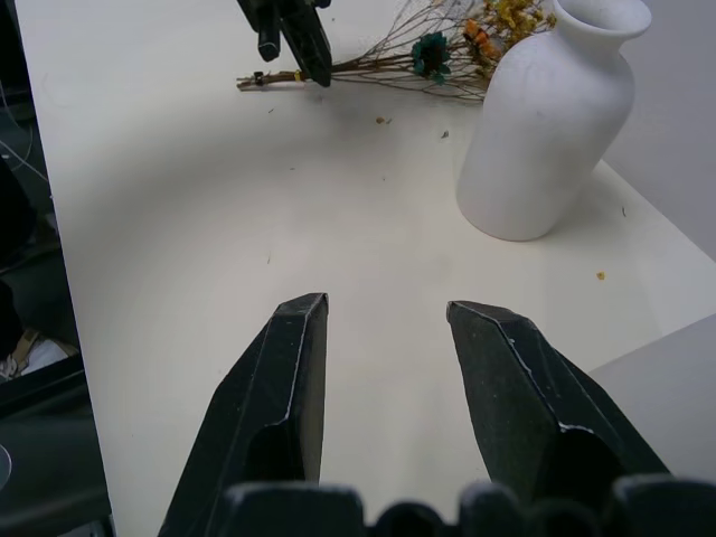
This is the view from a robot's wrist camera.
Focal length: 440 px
(1) Compared with the spot at x=549, y=276, is the spot at x=107, y=446 closer to the camera? Yes or no?
Solution: yes
(2) Please compare the spot at x=561, y=49 and the spot at x=425, y=233 and say which is nearer to the camera.
Solution: Closer: the spot at x=561, y=49
(3) What's the distance from my viewpoint to the spot at x=77, y=309? I need it in centimeters.
Solution: Close to 24.8 cm.
(4) If I drew a straight line from the spot at x=425, y=233 to the spot at x=107, y=446, how long would it be? I need it in centimeters.
Solution: The distance is about 22.2 cm.
(5) what depth is the spot at x=573, y=251 at
I need it in centimeters.
Solution: It's 31.1 cm away.
(6) Depth estimate for the spot at x=78, y=212, please. I need it in centimeters.
Solution: That's 28.5 cm.
(7) What's the length of the vector from the spot at x=78, y=212 to the spot at x=573, y=251? I need it in centimeters.
Solution: Just about 33.5 cm.
